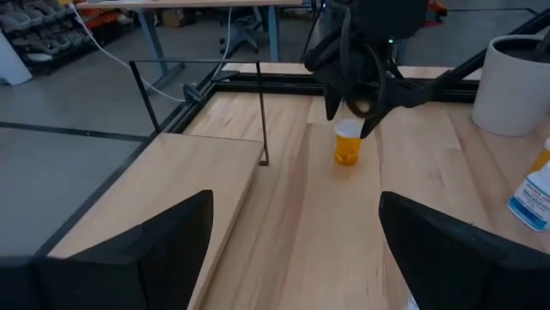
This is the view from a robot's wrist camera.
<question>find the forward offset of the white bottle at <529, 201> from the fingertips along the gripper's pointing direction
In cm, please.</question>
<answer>approx. 21.1 cm</answer>
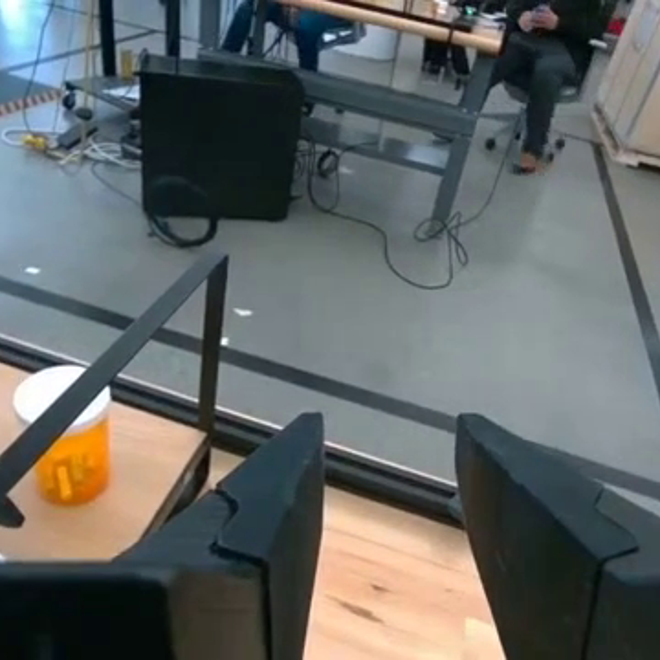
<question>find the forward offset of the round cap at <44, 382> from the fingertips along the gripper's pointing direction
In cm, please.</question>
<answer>approx. 18.2 cm</answer>
